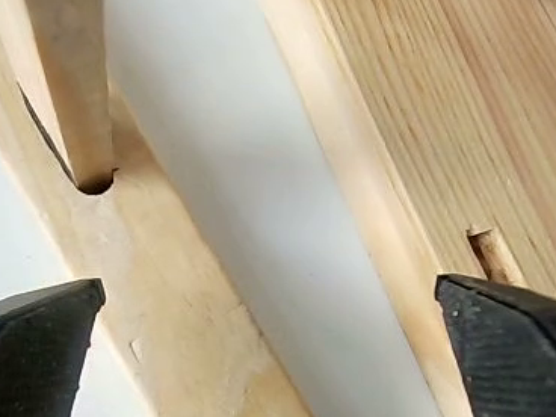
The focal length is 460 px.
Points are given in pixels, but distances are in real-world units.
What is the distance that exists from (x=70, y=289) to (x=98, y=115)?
0.04 m

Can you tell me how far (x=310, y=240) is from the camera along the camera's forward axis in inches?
6.58

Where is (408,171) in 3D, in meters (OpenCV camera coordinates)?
(0.045, -0.012, 0.163)

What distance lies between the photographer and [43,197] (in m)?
0.12

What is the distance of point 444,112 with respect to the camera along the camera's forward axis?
0.18 meters

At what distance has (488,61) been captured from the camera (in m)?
0.19

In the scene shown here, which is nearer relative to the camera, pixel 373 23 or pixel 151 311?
pixel 151 311

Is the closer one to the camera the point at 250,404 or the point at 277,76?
the point at 250,404

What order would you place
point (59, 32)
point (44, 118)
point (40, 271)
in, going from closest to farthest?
point (59, 32)
point (44, 118)
point (40, 271)

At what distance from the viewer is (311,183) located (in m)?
0.18

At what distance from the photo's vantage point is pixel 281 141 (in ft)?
0.59

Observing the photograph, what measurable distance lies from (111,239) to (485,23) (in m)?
0.17

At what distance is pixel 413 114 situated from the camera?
0.559 feet

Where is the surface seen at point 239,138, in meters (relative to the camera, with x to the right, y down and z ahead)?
(-0.014, -0.026, 0.174)

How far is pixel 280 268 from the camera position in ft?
0.52

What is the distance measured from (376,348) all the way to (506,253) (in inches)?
2.19

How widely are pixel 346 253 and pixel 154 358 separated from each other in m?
0.08

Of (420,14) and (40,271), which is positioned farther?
(420,14)

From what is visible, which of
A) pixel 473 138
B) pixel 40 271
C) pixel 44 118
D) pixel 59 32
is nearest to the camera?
pixel 59 32

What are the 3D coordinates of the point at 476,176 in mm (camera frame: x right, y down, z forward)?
(71, -11, 170)

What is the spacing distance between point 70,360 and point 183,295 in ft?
0.13

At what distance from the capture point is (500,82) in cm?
19.1

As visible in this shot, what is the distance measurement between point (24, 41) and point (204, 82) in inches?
4.11
